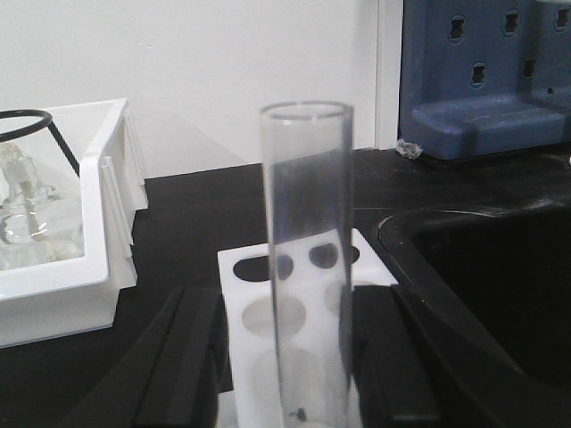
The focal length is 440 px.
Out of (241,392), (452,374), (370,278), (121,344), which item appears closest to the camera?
(452,374)

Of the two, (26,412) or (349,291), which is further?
(26,412)

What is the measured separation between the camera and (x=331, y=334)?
3.82 inches

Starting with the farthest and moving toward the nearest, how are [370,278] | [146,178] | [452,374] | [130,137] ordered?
1. [146,178]
2. [130,137]
3. [370,278]
4. [452,374]

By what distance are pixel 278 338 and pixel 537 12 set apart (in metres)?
0.54

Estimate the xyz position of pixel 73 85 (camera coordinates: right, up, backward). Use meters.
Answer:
(-0.234, 0.128, -0.492)

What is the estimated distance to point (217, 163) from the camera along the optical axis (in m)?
0.56

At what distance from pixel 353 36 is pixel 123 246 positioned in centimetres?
35.9

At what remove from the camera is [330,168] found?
0.294 feet

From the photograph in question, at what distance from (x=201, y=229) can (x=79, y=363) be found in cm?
16.7

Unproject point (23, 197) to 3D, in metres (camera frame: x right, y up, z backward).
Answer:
(-0.205, 0.003, -0.350)

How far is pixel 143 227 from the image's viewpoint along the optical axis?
43.2 cm

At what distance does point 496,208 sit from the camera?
40.8 cm

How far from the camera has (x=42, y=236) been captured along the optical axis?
0.35 m

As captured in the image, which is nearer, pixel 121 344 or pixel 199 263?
pixel 121 344

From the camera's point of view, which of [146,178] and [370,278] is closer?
[370,278]

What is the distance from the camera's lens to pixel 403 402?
73 millimetres

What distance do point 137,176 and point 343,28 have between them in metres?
0.29

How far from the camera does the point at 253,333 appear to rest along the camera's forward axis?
15.8cm

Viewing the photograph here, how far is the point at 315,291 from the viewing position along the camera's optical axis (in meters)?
0.10

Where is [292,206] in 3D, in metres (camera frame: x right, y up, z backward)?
(0.001, -0.001, -0.093)
